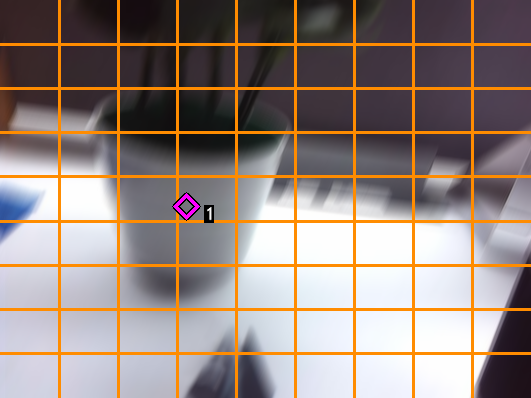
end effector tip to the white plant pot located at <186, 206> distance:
202 mm
